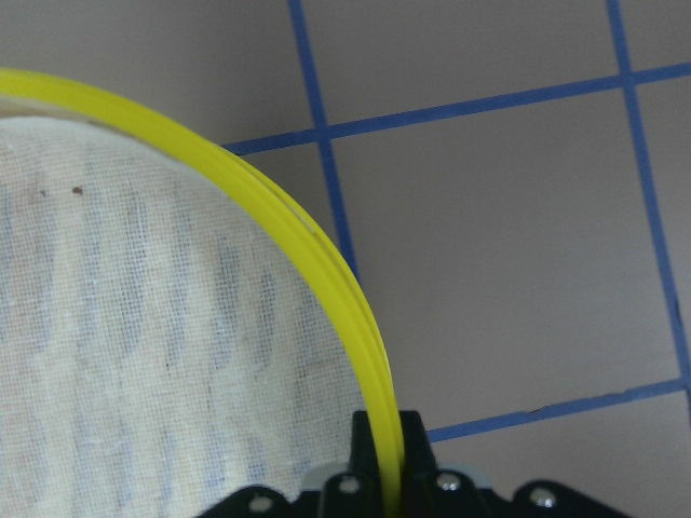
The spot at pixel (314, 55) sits 37 cm from the camera.
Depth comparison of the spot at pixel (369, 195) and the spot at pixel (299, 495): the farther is the spot at pixel (369, 195).
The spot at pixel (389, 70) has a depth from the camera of 37 cm.
